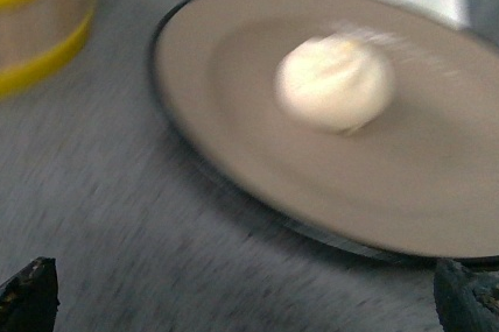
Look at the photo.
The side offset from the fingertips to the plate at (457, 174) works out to 12 cm right.
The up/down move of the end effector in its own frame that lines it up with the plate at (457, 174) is 5 cm down.
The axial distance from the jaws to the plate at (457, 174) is 12 cm.
